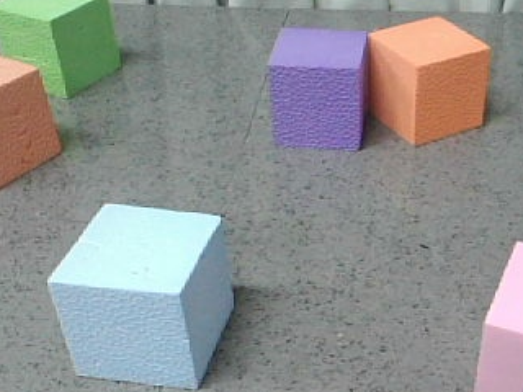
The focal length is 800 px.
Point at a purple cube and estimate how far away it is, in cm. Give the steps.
Pixel: (317, 66)
Endpoints: (317, 30), (317, 147)
Size in the image = 147 - 30 = 117 px
Physical size ~ 8.0 cm
Distance = focal length * physical size / size in the image = 800 * 8.0 / 117 = 54.7 cm
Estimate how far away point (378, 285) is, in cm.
43.5
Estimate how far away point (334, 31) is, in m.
0.551
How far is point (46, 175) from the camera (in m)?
0.520
